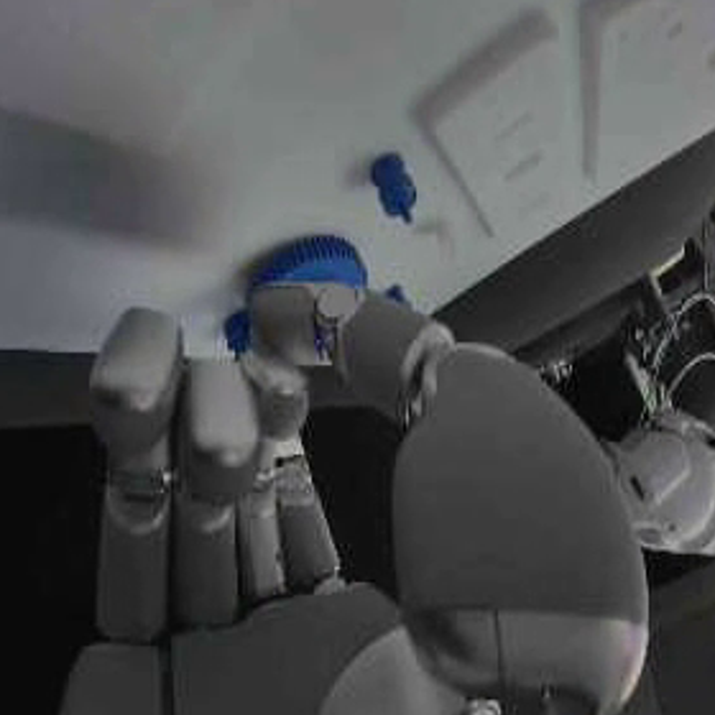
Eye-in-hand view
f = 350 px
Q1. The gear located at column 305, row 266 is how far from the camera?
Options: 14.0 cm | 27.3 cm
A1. 14.0 cm

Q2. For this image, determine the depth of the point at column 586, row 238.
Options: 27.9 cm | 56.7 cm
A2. 27.9 cm

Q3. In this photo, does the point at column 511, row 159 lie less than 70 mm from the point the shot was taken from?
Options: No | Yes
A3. No

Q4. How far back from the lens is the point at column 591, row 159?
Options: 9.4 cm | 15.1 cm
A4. 15.1 cm

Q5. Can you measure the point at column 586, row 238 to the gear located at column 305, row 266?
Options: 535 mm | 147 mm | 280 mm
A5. 280 mm

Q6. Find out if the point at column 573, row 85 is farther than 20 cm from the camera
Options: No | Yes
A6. No

